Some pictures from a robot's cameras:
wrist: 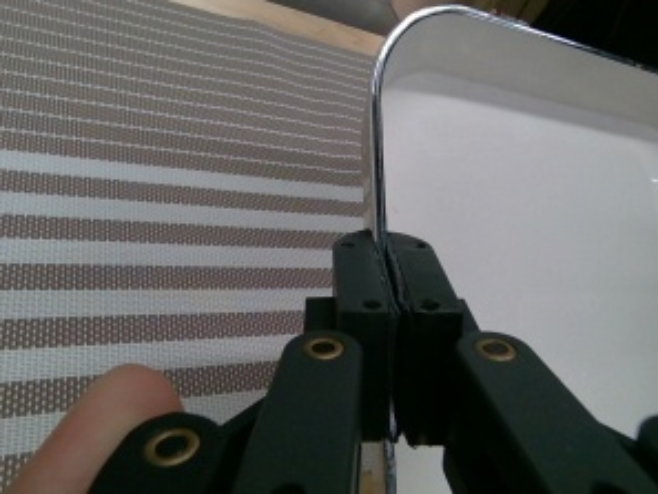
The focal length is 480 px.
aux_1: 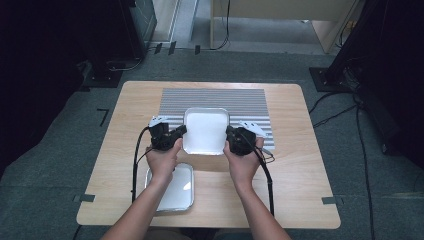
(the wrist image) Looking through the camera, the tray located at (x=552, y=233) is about 6.5 in away.
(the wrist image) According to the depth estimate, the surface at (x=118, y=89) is 9.9 in from the camera.
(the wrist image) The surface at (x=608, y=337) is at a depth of 6.3 in.
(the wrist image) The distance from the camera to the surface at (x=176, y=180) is 9.2 in.
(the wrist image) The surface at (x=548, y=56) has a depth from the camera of 6.5 in.
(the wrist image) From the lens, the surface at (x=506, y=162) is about 6.6 in away.
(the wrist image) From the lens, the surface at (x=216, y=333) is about 7.8 in away.
